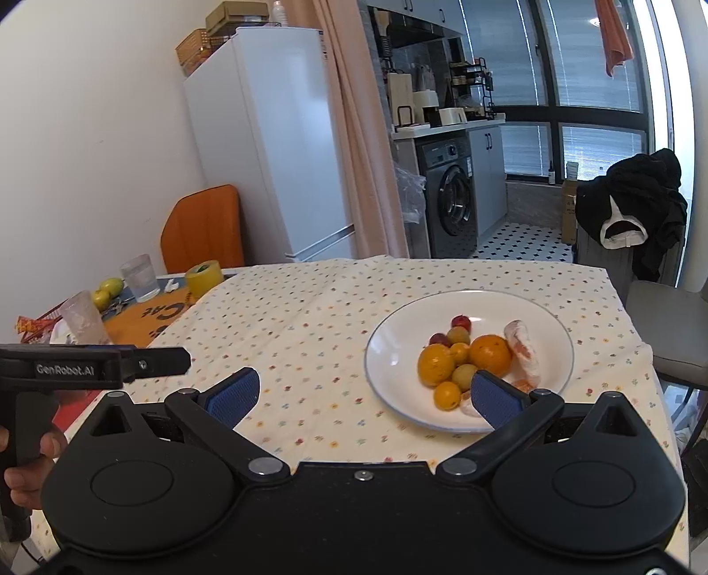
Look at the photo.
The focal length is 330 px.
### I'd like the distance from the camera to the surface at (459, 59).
88.7 inches

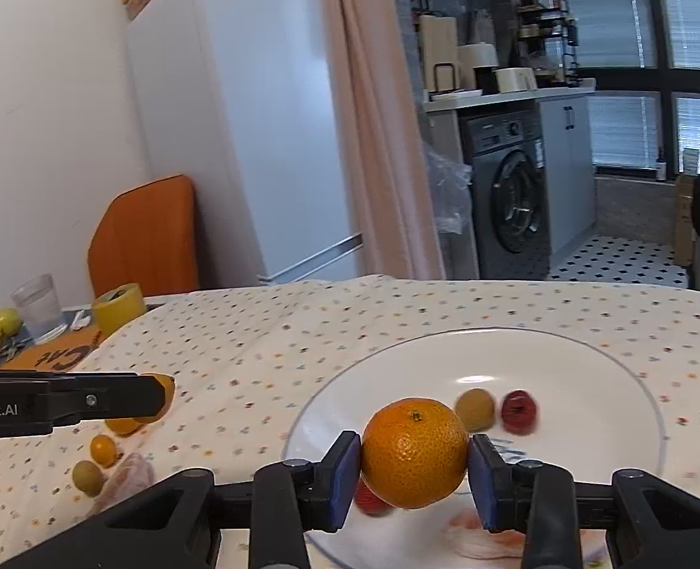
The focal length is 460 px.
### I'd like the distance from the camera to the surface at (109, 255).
50.9 inches

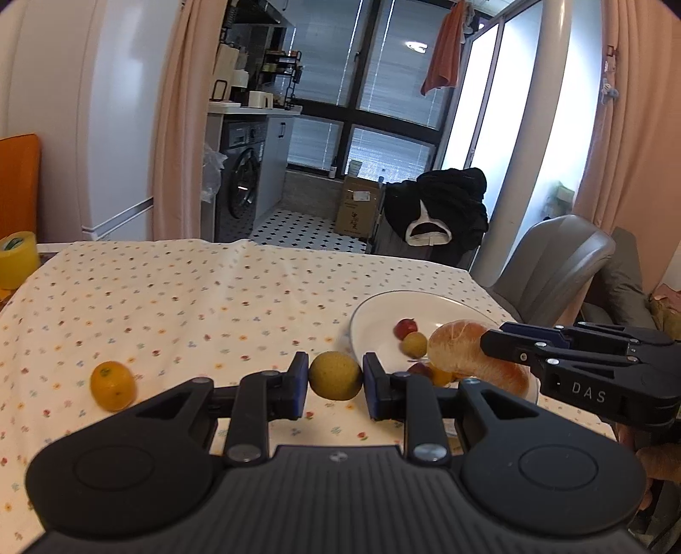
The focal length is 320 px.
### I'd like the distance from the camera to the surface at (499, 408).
3.1 inches

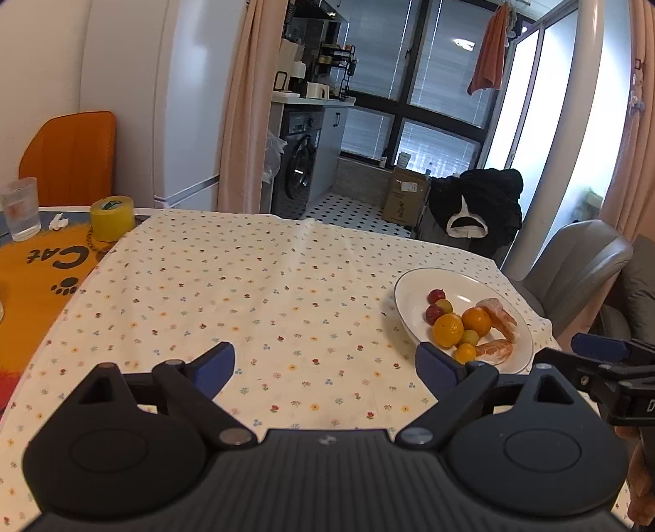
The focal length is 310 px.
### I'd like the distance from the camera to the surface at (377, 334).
14.3 inches

